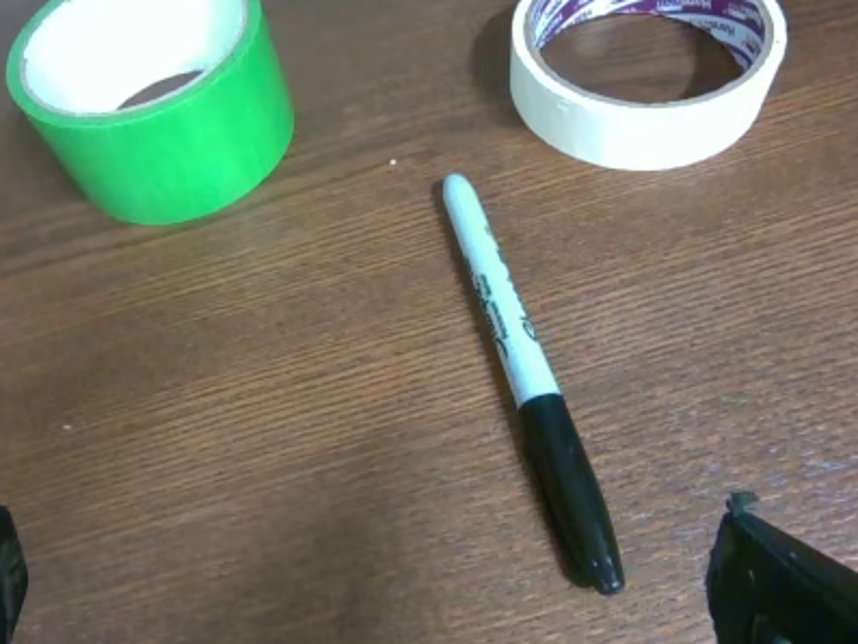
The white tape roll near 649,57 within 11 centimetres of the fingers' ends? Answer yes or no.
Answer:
no
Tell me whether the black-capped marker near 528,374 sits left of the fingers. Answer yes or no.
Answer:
no
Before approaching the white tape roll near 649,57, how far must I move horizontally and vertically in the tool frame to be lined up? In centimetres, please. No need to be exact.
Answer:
right by 11 centimetres / up by 4 centimetres
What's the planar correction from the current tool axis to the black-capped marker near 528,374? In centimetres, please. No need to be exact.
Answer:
right by 4 centimetres / down by 3 centimetres
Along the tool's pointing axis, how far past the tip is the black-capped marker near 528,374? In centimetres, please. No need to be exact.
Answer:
10 centimetres
